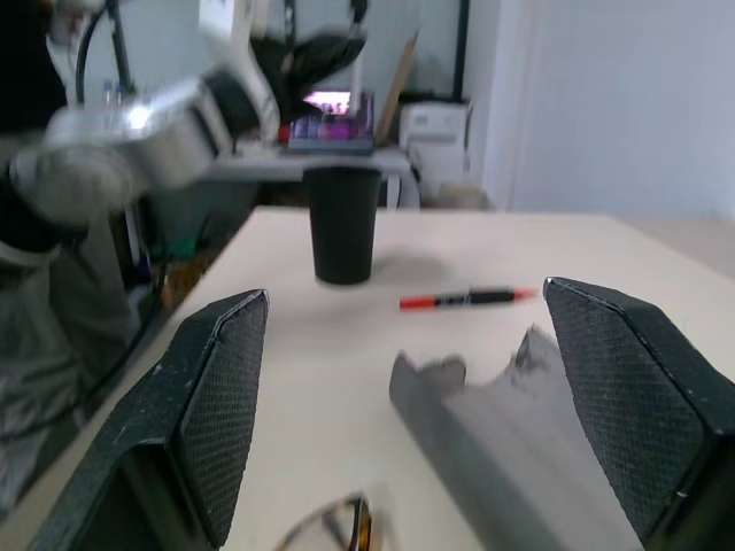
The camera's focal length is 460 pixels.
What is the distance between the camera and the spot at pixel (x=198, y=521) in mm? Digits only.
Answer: 63
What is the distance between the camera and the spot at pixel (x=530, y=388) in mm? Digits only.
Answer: 290
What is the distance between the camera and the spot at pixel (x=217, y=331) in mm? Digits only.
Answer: 73
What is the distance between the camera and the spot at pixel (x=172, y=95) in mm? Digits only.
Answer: 285
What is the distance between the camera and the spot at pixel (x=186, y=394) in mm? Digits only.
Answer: 61
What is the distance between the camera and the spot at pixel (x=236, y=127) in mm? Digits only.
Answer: 311
